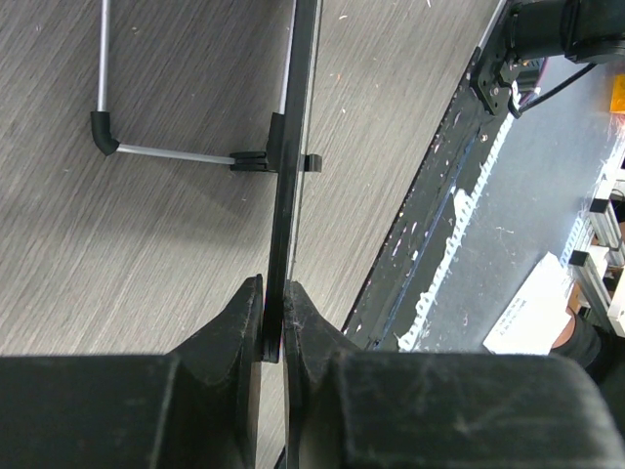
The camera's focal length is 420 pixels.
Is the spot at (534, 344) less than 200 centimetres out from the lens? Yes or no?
yes
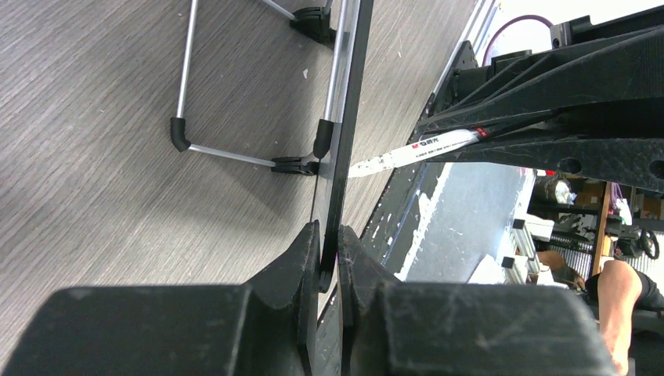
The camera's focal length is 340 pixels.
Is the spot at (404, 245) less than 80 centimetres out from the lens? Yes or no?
yes
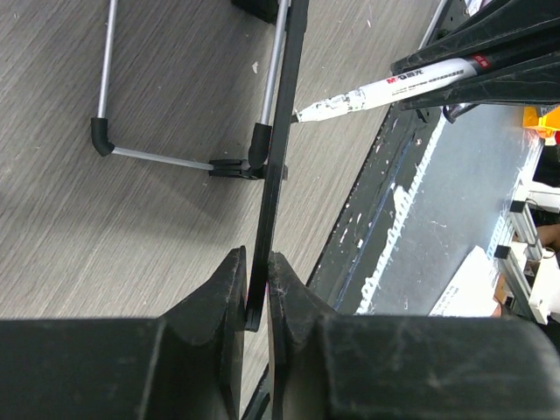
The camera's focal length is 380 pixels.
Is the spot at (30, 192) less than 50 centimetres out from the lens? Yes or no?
yes
